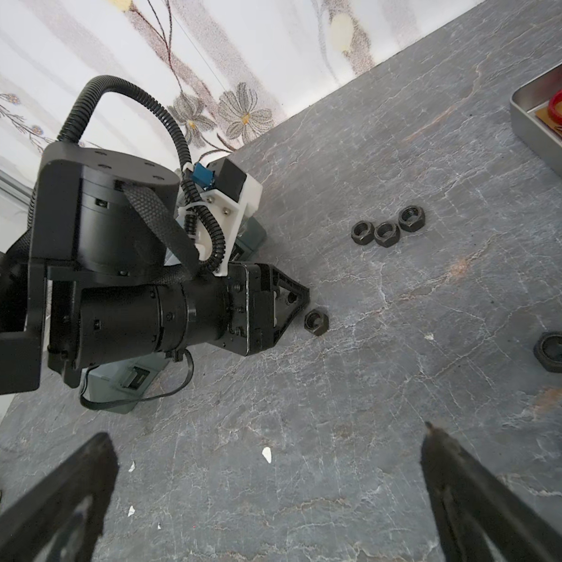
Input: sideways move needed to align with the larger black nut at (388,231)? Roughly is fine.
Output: Right 0.12 meters.
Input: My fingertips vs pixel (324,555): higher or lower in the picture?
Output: Higher.
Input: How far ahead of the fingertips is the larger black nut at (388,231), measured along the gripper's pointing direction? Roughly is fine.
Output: Around 0.23 meters.
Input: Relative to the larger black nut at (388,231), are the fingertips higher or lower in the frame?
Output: Lower.
